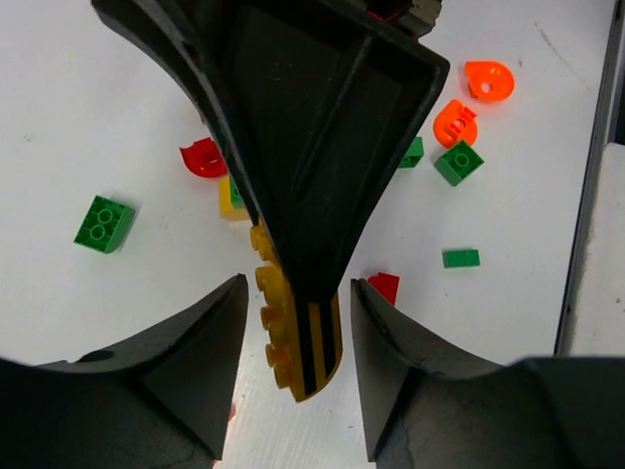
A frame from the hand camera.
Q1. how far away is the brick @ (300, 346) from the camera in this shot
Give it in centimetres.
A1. 13.2 cm

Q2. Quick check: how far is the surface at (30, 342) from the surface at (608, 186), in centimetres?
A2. 57.9 cm

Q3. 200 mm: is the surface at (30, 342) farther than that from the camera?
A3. yes

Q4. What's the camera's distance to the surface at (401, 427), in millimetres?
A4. 70 mm

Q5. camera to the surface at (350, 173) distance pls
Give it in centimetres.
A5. 11.9 cm

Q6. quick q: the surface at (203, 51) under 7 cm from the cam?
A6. no

